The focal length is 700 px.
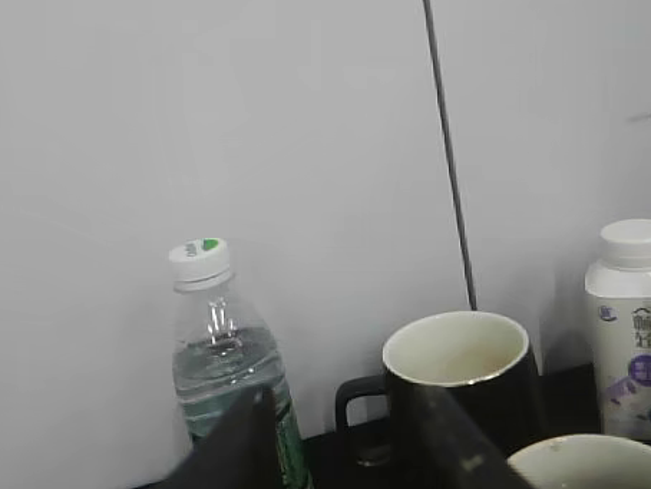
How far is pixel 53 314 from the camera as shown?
1.431 ft

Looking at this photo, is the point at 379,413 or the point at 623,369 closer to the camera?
the point at 623,369

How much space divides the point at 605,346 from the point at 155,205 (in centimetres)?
28.0

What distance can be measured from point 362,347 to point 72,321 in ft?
0.617

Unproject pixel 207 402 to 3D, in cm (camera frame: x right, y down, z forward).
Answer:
(-6.1, 8.2, 36.5)

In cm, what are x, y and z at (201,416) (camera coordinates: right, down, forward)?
(-6.5, 9.0, 36.7)

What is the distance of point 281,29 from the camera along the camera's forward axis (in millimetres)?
419

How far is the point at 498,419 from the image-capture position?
1.202ft

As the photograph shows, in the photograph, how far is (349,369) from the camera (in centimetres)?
48.2

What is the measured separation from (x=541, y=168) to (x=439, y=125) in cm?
7.8

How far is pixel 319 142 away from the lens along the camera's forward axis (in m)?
0.440

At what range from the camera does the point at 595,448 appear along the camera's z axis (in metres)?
0.306

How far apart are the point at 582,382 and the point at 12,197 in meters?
0.385

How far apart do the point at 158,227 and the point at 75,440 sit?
0.500ft

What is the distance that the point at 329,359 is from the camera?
477 millimetres

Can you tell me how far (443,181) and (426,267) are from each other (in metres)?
0.059

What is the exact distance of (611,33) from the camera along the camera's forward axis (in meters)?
0.457

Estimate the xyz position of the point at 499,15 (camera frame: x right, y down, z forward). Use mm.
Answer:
(108, -142, 440)

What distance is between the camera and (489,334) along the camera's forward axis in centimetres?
41.3
